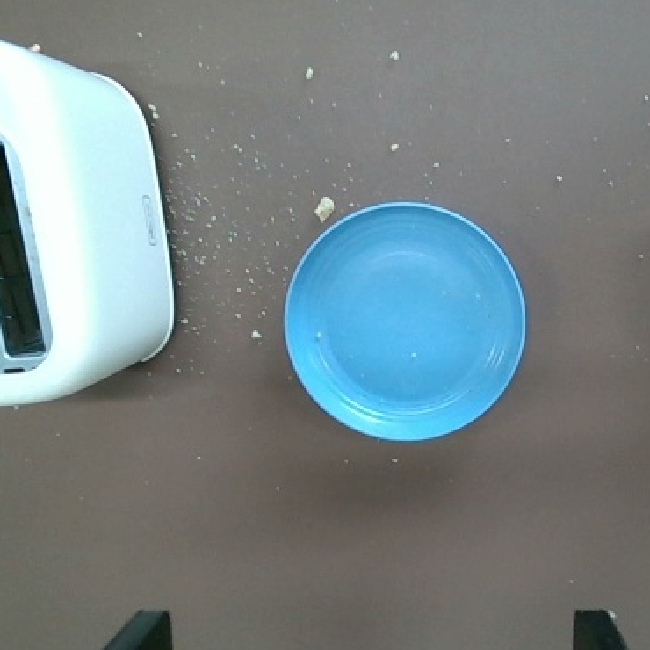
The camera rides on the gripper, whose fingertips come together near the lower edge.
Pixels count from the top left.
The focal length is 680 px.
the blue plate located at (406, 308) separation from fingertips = 42.5 centimetres
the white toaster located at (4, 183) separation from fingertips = 40.3 centimetres
